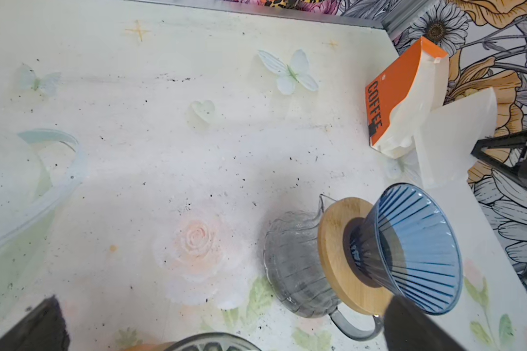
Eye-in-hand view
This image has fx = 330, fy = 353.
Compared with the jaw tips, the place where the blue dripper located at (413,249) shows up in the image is higher.
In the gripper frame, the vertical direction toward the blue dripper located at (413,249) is down.
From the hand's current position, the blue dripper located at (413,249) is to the right.
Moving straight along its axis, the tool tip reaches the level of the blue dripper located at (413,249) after 16.5 cm.
